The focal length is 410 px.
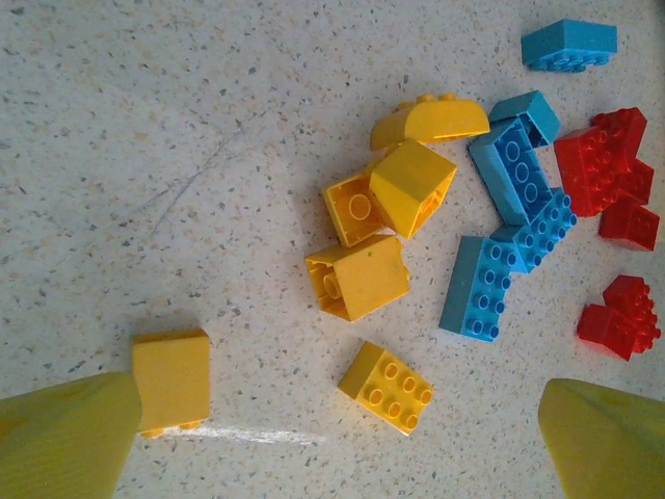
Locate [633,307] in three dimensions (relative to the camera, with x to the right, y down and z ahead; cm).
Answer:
(25.9, 5.0, 34.5)

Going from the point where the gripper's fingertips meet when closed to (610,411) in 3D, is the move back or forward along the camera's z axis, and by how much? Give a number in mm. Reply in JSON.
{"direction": "back", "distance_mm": 21}

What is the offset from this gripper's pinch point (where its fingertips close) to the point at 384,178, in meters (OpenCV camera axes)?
(0.023, -0.067, 0.095)

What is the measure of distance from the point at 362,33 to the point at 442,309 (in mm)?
173

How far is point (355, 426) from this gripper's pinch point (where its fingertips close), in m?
0.161

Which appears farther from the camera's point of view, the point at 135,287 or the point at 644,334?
the point at 644,334

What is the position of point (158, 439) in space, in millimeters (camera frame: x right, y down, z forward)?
(-80, 88, 185)

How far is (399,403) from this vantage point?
8.90 inches

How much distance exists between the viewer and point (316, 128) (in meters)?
0.214

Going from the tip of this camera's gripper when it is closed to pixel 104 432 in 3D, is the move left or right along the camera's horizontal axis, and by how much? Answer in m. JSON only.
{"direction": "left", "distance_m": 0.048}

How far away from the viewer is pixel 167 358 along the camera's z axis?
17.0 centimetres

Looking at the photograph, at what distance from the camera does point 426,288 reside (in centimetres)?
25.7

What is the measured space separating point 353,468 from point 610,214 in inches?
11.47

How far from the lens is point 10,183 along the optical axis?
0.507 feet

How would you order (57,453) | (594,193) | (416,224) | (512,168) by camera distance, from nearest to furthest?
(57,453)
(416,224)
(512,168)
(594,193)

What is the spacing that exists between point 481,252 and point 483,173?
0.175ft

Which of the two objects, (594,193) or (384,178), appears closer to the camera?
(384,178)

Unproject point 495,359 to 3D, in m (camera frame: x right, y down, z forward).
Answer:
(0.118, 0.080, 0.293)

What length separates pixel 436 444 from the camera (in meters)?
0.270

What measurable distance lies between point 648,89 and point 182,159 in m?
0.424

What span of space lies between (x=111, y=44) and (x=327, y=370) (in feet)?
0.615

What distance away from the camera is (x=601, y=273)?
13.93 inches

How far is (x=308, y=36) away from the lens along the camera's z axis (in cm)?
20.9

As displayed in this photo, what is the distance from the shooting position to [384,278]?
20.2cm

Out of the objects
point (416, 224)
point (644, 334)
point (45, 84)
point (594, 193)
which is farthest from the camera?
point (644, 334)

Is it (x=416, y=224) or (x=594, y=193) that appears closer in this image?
(x=416, y=224)

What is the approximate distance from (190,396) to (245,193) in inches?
3.78
